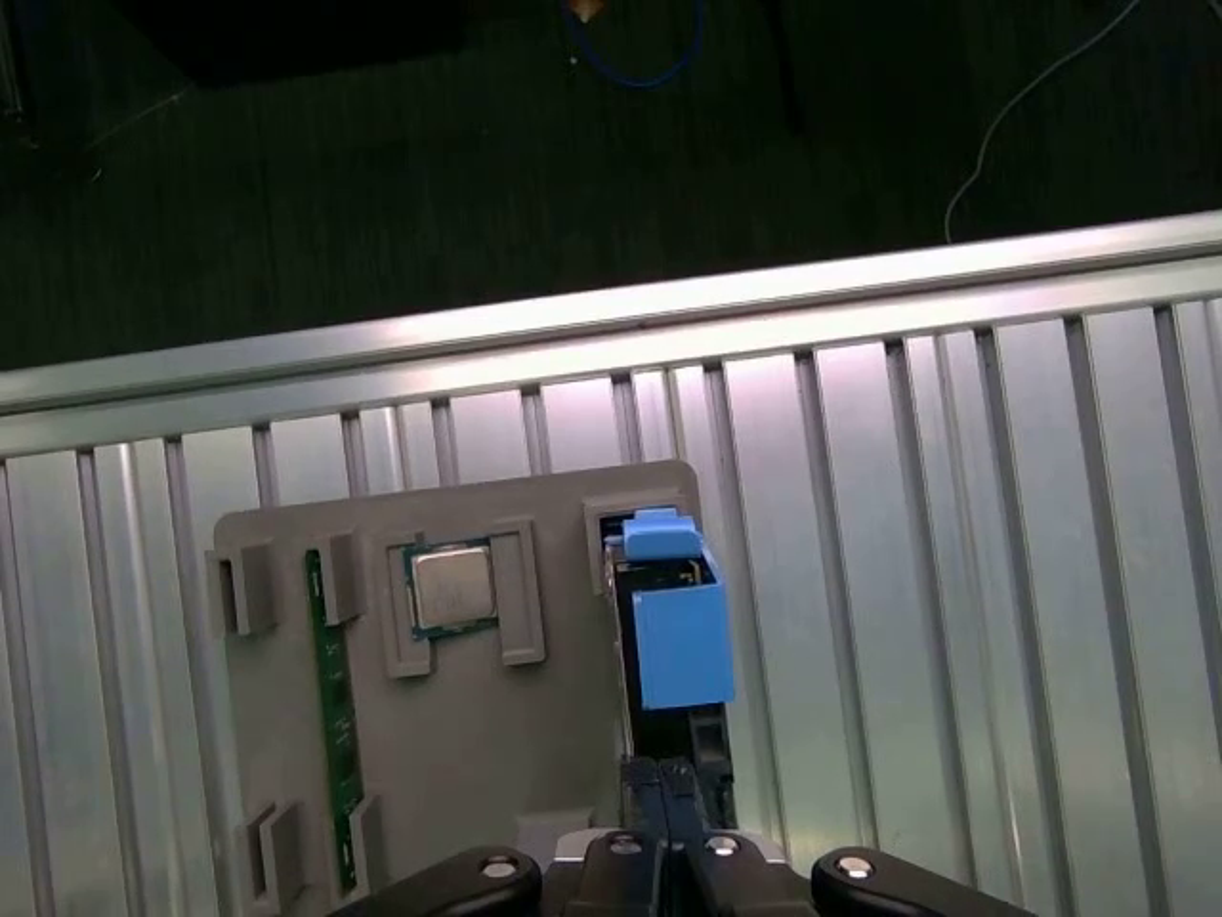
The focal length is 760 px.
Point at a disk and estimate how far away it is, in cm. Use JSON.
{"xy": [678, 640], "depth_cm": 16.0}
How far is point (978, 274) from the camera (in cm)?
32.6
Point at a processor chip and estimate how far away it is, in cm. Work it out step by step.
Pixel: (453, 587)
Endpoints: (449, 546), (456, 628)
Size in the image = sqrt((456 - 449)**2 + (628 - 546)**2) = 82 px
Real size ~ 3.4 cm
Depth = focal length * real size / size in the image = 760 * 3.4 / 82 = 31.5 cm
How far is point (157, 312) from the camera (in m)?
1.134
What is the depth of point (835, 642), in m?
0.324
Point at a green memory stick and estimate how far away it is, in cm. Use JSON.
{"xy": [329, 709], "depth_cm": 29.6}
